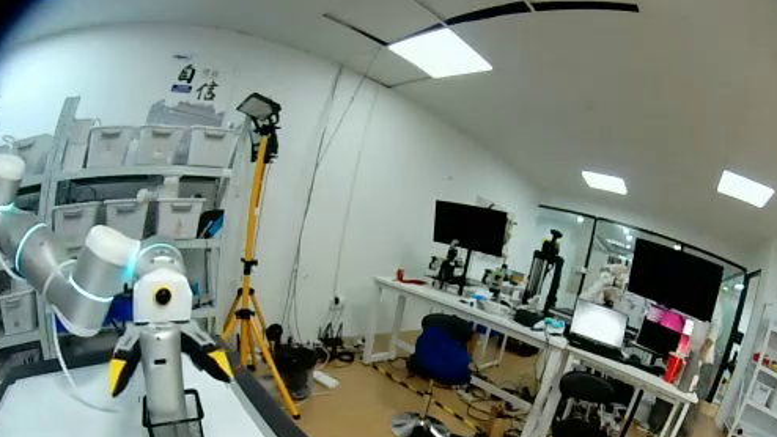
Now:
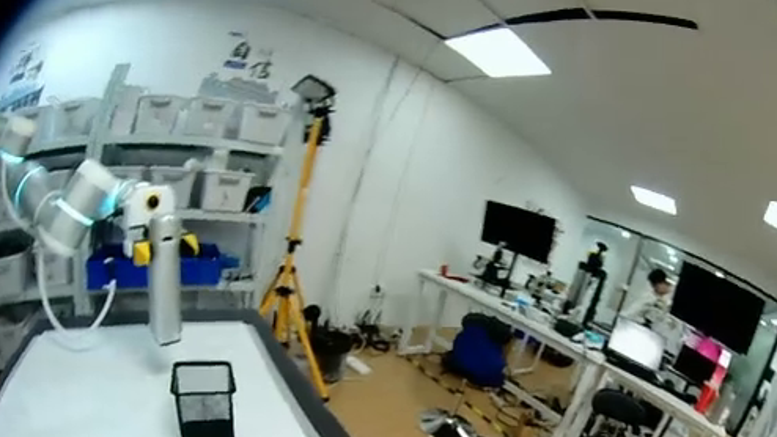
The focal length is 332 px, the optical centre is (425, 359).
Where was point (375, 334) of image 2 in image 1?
[338, 346]
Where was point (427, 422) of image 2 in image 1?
[399, 426]
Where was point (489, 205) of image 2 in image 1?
[439, 205]
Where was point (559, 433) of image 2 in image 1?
[531, 420]
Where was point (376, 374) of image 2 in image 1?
[344, 386]
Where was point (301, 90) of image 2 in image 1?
[246, 109]
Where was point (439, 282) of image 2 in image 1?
[397, 287]
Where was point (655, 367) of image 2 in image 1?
[619, 344]
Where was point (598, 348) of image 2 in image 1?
[560, 333]
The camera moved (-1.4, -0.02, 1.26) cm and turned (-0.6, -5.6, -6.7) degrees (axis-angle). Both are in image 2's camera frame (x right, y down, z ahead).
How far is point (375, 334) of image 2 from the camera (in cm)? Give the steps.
Same point in image 1: (338, 346)
Lens distortion: small
Corrected for the turn = (338, 346) rotated by (0.6, 5.6, 6.7) degrees = (374, 335)
Disparity in x = 374 - 375 = -1 px, too small to triangulate
Estimated depth ~ 299.0 cm
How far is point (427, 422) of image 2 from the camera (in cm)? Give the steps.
Same point in image 1: (399, 426)
Lens distortion: small
Corrected for the turn = (399, 426) rotated by (0.6, 5.6, 6.7) degrees = (424, 421)
Disparity in x = 424 - 427 = -3 px, too small to triangulate
Estimated depth ~ 200.0 cm
